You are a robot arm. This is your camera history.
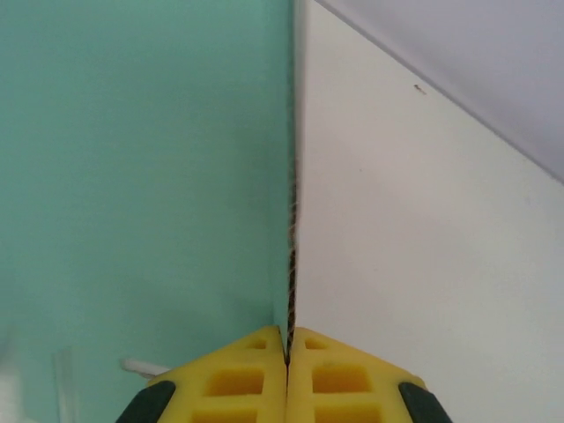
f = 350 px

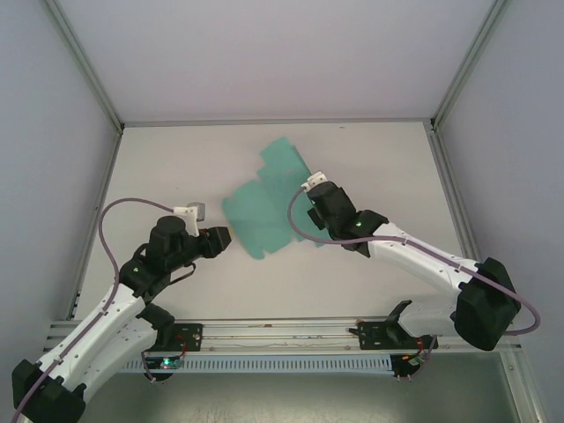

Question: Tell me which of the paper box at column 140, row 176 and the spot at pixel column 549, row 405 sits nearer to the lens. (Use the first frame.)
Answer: the paper box at column 140, row 176

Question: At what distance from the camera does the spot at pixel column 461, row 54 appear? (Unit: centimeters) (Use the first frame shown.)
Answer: 47.2 cm

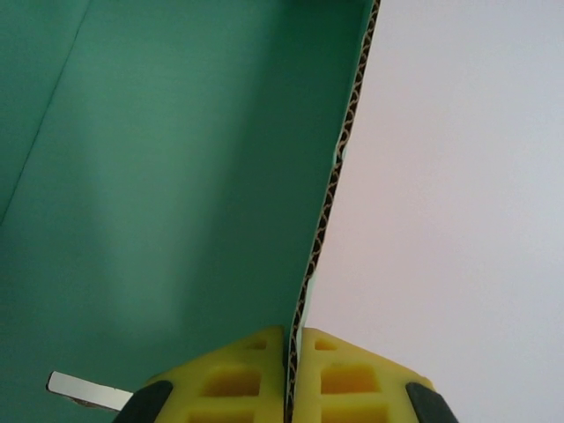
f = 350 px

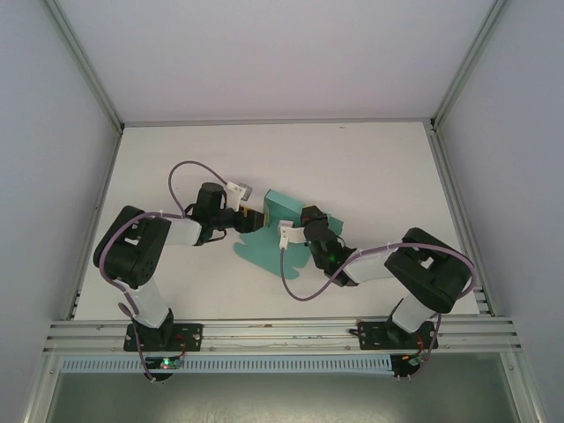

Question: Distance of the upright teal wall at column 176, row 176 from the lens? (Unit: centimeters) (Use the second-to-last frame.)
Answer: 12.2 cm

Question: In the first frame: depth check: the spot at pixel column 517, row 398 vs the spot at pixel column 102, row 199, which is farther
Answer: the spot at pixel column 517, row 398

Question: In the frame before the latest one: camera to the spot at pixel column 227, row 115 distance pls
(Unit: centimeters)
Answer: 12.7 cm

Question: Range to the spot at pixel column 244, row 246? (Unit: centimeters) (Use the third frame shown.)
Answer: 12.1 cm

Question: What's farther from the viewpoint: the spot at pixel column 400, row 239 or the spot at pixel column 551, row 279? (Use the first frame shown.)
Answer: the spot at pixel column 551, row 279

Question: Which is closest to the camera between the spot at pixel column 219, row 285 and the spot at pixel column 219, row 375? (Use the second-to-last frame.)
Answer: the spot at pixel column 219, row 375

